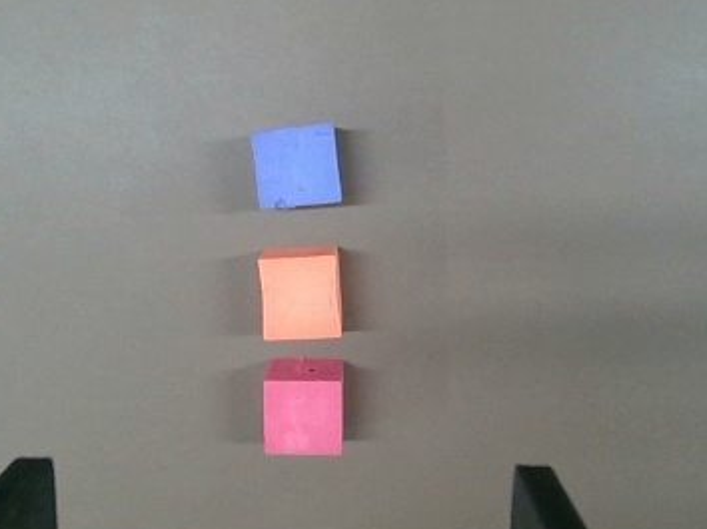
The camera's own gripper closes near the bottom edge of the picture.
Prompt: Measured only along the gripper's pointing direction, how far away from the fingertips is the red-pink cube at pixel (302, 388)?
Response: 42.0 cm

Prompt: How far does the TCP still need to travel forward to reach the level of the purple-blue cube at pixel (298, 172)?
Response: 41.9 cm

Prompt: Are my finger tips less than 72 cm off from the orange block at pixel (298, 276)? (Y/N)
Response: Y

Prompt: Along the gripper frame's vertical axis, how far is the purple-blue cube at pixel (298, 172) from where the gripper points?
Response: up 5.8 cm

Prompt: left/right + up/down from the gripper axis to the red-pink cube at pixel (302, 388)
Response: left 1.4 cm / down 10.7 cm

